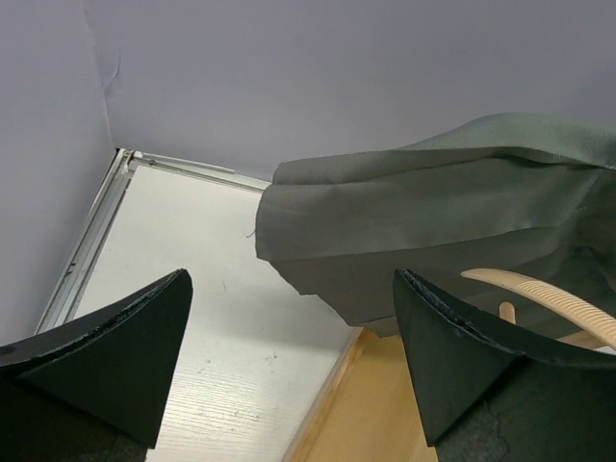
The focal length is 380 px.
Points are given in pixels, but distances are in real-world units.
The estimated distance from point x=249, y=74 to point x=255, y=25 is 7 centimeters.
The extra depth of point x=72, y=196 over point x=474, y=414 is 49 centimeters.
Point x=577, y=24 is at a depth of 42 centimeters.
